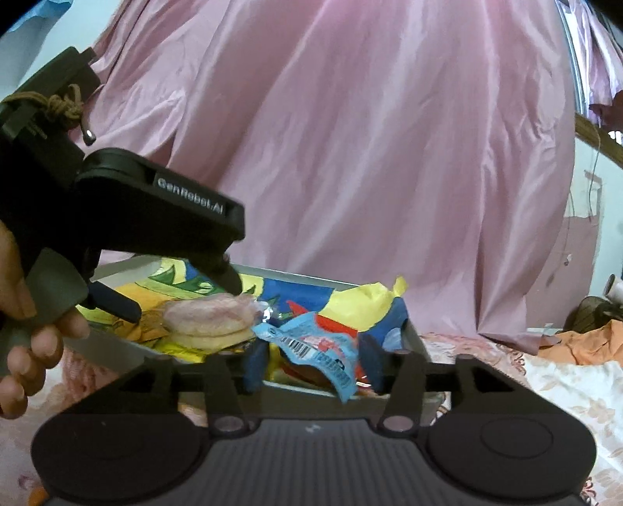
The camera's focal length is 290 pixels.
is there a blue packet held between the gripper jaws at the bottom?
Yes, there is.
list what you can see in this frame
A box of packaged snacks, a pink curtain, a floral cloth, a hand holding a black gripper device, and another black gripper in the foreground.
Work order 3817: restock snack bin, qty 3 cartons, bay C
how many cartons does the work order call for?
It calls for 3 cartons.
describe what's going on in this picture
A black gripper in the foreground is at a blue packet in a box of wrapped snacks, while a hand at the left holds another black device over the box, with a pink curtain behind.
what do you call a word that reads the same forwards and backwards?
A palindrome.
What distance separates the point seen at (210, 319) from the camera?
In camera coordinates, the point seen at (210, 319) has a depth of 0.204 m.
